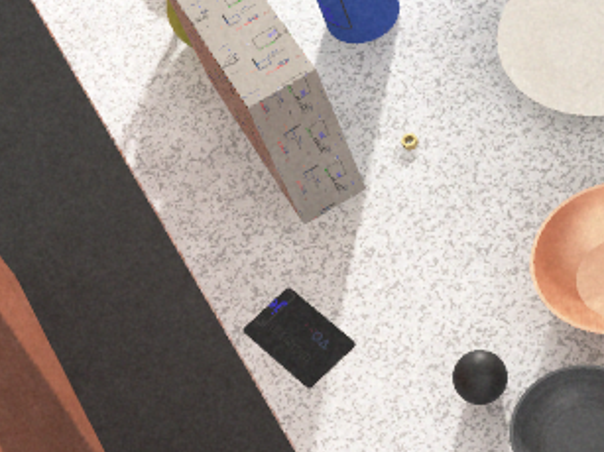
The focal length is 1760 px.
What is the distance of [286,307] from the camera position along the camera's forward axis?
4.755 ft

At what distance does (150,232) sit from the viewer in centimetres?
256.9

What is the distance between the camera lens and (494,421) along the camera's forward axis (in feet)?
4.40

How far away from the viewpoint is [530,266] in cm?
136.6

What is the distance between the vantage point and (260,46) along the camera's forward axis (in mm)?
1389

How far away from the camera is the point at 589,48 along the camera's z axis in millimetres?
1509

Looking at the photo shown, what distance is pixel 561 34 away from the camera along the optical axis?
1.52m
